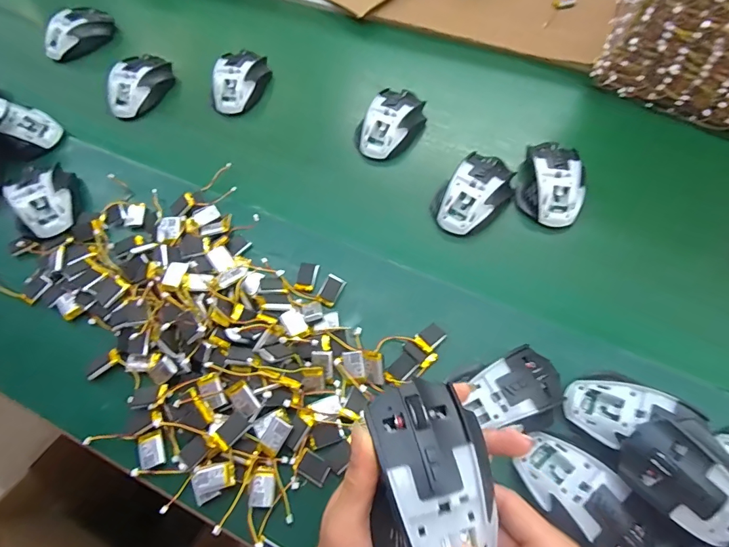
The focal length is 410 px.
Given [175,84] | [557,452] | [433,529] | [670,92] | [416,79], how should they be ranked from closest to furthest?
[433,529] < [557,452] < [670,92] < [175,84] < [416,79]

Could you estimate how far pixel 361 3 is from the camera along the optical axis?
0.676 meters

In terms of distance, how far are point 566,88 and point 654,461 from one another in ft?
1.799

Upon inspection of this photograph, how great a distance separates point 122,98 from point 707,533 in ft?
2.645

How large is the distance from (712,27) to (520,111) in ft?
0.853

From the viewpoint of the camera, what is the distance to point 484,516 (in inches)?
8.83

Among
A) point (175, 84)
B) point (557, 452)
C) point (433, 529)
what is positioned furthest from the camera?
point (175, 84)

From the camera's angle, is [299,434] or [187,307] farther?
[187,307]

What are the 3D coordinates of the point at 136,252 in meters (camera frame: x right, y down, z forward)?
(-0.258, -0.023, 0.470)

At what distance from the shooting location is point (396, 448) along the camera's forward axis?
0.777ft

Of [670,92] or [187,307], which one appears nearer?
[187,307]

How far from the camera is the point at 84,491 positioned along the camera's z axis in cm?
74.4

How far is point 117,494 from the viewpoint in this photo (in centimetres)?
77.9

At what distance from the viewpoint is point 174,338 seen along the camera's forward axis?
429 millimetres

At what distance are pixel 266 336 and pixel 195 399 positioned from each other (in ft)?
0.279

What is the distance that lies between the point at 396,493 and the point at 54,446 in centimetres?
73.9

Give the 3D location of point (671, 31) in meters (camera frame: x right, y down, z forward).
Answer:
(0.359, -0.283, 0.483)

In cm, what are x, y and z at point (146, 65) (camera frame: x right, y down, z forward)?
(-32.4, -30.8, 61.9)

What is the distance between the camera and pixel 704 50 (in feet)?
1.612

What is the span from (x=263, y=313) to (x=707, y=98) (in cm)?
59.5

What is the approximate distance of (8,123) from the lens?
552 millimetres

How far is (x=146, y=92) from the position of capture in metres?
0.607

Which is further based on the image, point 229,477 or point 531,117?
point 531,117
